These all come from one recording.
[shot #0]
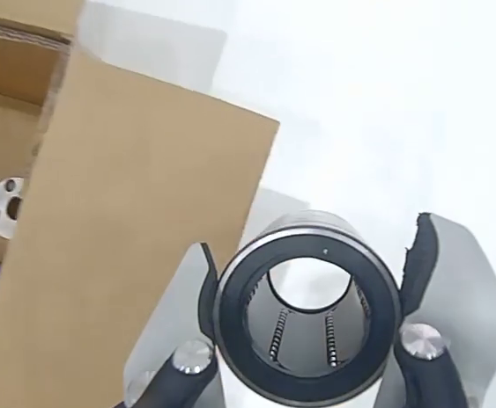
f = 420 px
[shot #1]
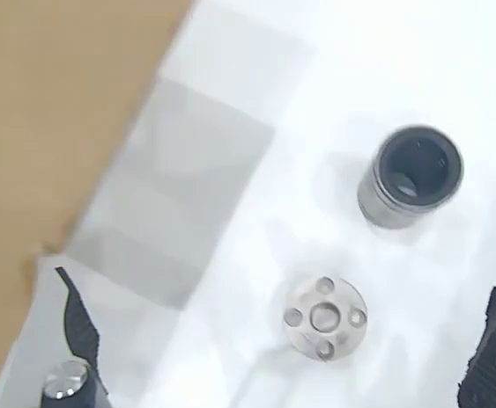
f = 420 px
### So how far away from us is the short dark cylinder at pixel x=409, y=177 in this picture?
About 257 mm.

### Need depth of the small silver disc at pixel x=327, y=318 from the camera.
Approximately 270 mm.

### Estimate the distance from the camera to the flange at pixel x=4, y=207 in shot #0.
I'd estimate 386 mm.

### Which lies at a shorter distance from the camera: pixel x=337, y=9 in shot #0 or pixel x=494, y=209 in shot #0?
The closer one is pixel x=494, y=209 in shot #0.

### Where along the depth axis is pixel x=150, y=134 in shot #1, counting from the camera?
About 336 mm.

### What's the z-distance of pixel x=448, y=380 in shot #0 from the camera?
The camera is 73 mm from pixel x=448, y=380 in shot #0.

